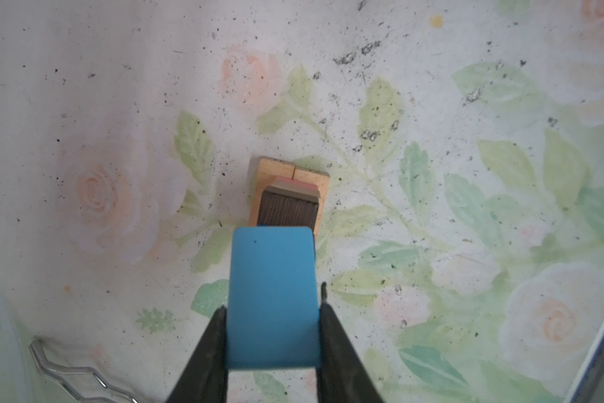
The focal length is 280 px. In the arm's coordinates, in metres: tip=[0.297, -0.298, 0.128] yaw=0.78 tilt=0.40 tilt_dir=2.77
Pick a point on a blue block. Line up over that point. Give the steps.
Blue block: pixel (273, 291)
Spot straight below the gripper: (271, 326)
Gap right in the image: about 0.002 m
Gap up in the image: about 0.015 m
Image right, in the arm's axes = (cos(yaw), sin(yaw)) = (cos(0.78), sin(0.78)) = (0.711, 0.703)
Image up, in the arm's axes = (-sin(yaw), cos(yaw)) = (-0.703, 0.711)
Move = gap right * image right + gap up * image up = 0.002 * (0.711, 0.703) + 0.015 * (-0.703, 0.711) = (-0.009, 0.012) m
Target = tip + move = (0.297, -0.298) + (-0.009, 0.012) = (0.288, -0.286) m
Length of the move = sqrt((-0.009)^2 + 0.012^2) = 0.015 m
Already lined up (within 0.02 m)? 0.015 < 0.02, so yes
